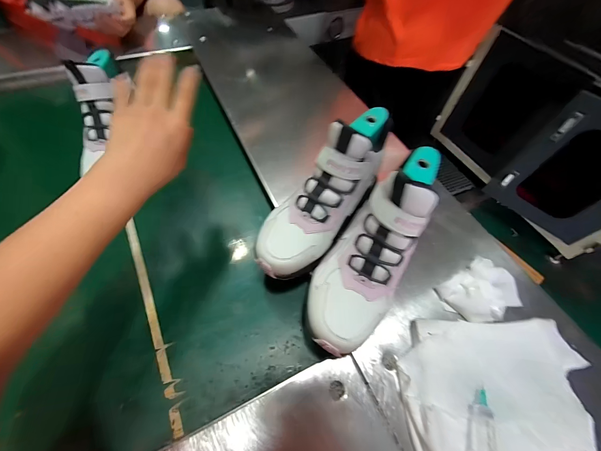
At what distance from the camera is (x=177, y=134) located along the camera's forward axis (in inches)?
11.48

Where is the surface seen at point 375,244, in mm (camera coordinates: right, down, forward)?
(82, 21, 281)

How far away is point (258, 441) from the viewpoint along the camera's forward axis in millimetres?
277

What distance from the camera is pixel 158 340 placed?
33.5cm

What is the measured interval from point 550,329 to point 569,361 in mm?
37

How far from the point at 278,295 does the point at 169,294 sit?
155mm

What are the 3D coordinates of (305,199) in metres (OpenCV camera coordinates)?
(0.007, -0.033, 0.328)

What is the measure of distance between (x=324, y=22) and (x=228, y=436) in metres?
1.296

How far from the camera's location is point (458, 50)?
630 millimetres

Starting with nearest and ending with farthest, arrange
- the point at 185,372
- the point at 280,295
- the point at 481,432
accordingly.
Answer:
1. the point at 481,432
2. the point at 185,372
3. the point at 280,295

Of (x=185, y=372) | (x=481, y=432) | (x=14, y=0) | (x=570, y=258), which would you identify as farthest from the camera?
(x=570, y=258)

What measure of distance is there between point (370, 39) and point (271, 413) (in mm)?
830

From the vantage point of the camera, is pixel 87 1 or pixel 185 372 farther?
pixel 87 1

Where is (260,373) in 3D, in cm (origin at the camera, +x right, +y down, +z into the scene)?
(-5.1, 18.9, 32.6)

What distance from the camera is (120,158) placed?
25.5 cm

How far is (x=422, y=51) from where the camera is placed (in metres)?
0.641

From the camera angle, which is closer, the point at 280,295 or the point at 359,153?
the point at 359,153

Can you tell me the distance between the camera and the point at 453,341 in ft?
1.007

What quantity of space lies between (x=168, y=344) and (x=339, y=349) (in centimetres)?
22.6

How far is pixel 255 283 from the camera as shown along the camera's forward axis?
0.384m

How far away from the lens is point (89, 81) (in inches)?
15.89

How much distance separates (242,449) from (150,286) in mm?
238

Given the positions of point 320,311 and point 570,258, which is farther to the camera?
point 570,258
